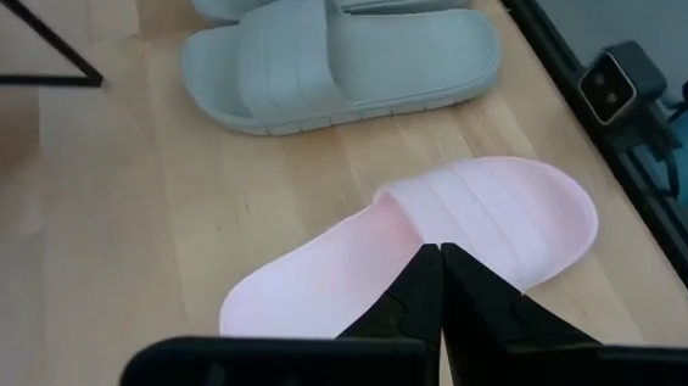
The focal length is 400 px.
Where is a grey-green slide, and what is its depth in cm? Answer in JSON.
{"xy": [312, 67], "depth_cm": 27.3}
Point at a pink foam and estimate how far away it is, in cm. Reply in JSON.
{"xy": [502, 206], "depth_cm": 24.4}
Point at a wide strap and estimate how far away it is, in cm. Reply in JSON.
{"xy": [287, 88], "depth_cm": 27.9}
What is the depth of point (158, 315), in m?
0.269
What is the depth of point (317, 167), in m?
0.311
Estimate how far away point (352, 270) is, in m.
0.256
